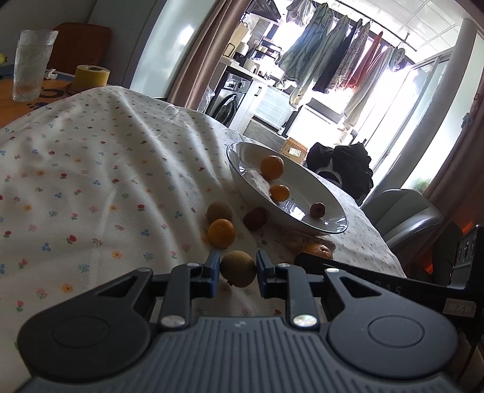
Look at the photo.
Judging sizes from this photo as if everything were the same distance away, would you underestimate or overestimate the size of the small brown-green fruit at 237,268 relative to the dark red fruit at 256,218? overestimate
To start with the rightmost of the two items in the image, which should the arm pick up, the grey chair at 405,218 or the dark red fruit at 256,218? the grey chair
If you ran a tape measure from the lens to each object, which of the grey chair at 405,218 or the dark red fruit at 256,218 would give the larger reading? the grey chair
Does moving the dark red fruit at 256,218 rightward, as the camera sees it, eat into the gap between it and the grey chair at 405,218? yes
